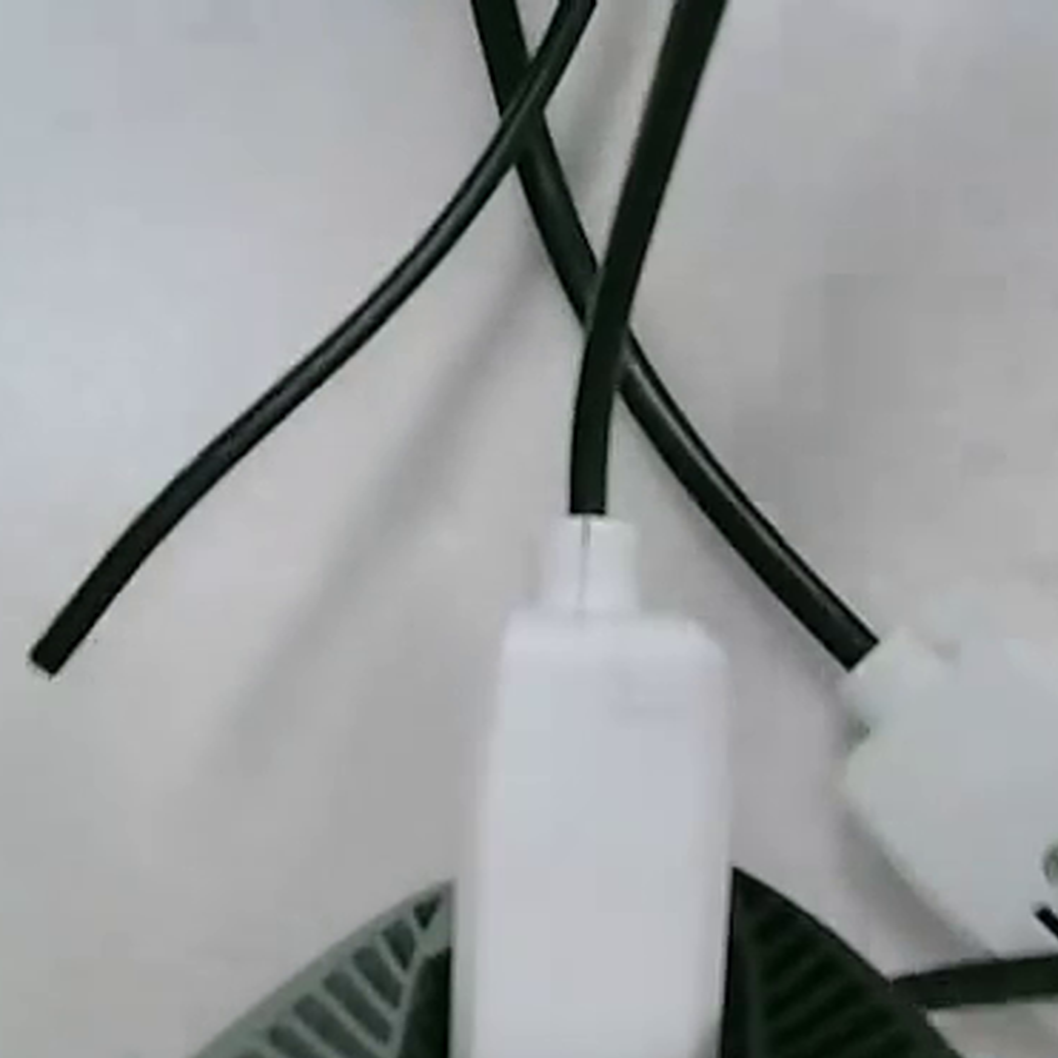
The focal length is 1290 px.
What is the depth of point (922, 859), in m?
0.123
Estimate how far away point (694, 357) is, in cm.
13.0
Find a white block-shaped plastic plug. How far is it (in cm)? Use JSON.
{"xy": [591, 913], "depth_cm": 10.2}
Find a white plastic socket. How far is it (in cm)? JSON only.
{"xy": [1039, 831], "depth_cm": 12.2}
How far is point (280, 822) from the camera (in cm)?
15.1
